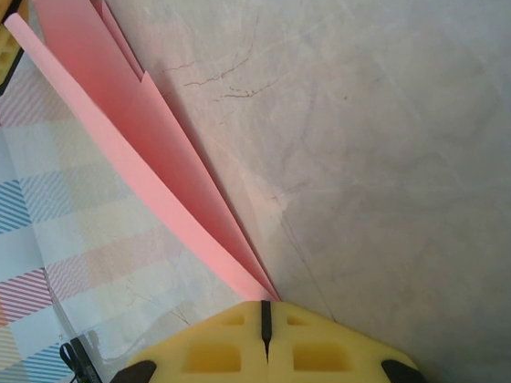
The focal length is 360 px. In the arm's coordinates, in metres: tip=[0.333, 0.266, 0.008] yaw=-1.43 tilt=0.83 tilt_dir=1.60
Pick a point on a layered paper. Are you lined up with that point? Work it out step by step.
Layered paper: at (130, 139)
Going straight down, the gripper lands at: (277, 315)
Error right in the image: about -0.065 m
Error up in the image: about 0.038 m
Image right, in the arm's axes = (cos(yaw), sin(yaw)) = (cos(-1.43), sin(-1.43)) = (0.140, -0.990)
Image up, in the arm's axes = (-sin(yaw), cos(yaw)) = (0.990, 0.140)
Move = error right * image right + error up * image up = -0.065 * (0.140, -0.990) + 0.038 * (0.990, 0.140) = (0.029, 0.070) m
New position = tip + move = (0.333, 0.266) + (0.029, 0.070) = (0.362, 0.336) m
Length of the move = sqrt(0.029^2 + 0.070^2) = 0.076 m
Lined up (within 0.02 m)? 0.076 >= 0.02, so no
